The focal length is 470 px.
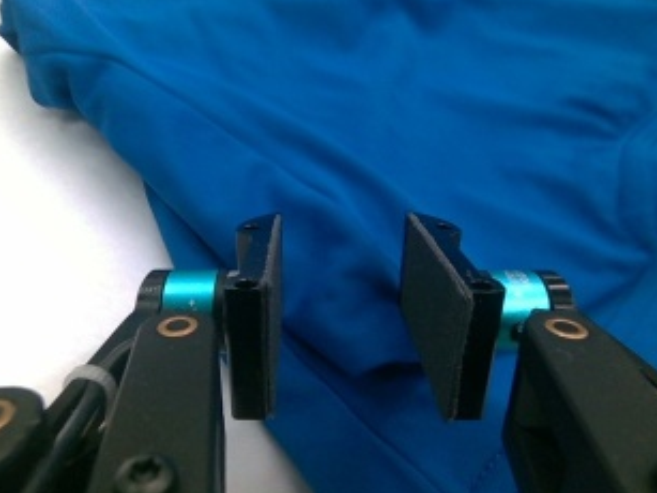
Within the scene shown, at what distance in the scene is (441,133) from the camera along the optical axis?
0.540ft

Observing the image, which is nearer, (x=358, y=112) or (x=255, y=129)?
(x=255, y=129)

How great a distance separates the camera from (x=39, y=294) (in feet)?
0.367

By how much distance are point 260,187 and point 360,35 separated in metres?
0.089

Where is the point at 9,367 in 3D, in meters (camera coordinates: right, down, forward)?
(-0.073, 0.028, 0.101)

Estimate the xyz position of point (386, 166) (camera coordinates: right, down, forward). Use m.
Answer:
(0.018, -0.025, 0.148)

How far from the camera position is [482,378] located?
0.079 m

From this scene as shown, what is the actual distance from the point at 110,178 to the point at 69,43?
0.123 feet

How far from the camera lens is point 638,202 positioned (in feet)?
0.547

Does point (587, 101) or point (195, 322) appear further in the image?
point (587, 101)

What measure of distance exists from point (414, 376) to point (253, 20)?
0.133m

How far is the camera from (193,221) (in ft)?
0.371

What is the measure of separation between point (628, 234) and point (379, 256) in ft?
0.315

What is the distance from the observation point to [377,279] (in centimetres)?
11.4

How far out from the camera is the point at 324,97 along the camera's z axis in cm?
16.0

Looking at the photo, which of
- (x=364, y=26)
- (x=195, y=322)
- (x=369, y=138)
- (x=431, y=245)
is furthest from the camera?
(x=364, y=26)

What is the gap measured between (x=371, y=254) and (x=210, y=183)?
45 millimetres

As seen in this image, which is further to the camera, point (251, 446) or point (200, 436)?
point (251, 446)

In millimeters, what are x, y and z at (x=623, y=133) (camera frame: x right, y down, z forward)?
(114, -44, 186)

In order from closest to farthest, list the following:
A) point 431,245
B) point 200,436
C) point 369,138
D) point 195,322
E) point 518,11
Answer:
point 200,436 → point 195,322 → point 431,245 → point 369,138 → point 518,11

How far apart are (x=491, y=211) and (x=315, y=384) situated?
84 mm

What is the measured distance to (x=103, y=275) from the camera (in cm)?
11.8

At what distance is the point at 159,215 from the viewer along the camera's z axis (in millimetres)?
118
